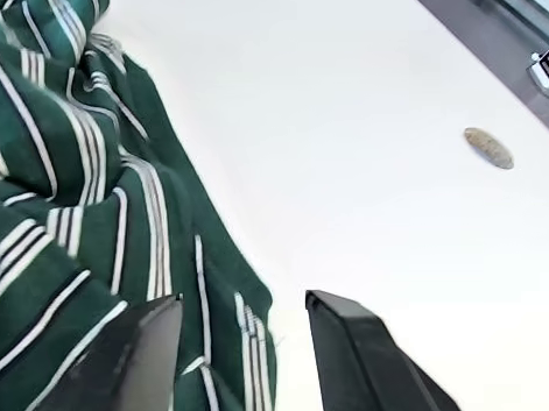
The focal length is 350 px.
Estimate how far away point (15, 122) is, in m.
0.154
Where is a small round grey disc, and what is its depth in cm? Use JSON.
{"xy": [494, 153], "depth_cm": 32.9}
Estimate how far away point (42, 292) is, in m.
0.128
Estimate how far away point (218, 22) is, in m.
0.301
